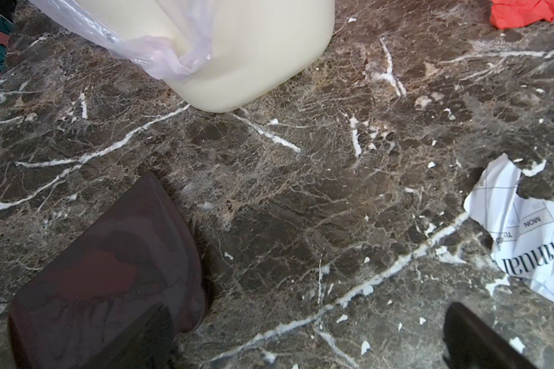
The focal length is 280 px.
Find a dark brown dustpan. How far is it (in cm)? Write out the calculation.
Position in the image: (129, 266)
Edges: (8, 324), (193, 241)
Size in the image = √((193 - 8)² + (324 - 241)²) = 203 px
True size ≈ 17.4 cm
Depth = focal length · true size / size in the image = 280 · 17.4 / 203 = 24.0 cm
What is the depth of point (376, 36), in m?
0.299
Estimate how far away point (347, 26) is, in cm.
31.1
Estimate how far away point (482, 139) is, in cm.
24.3
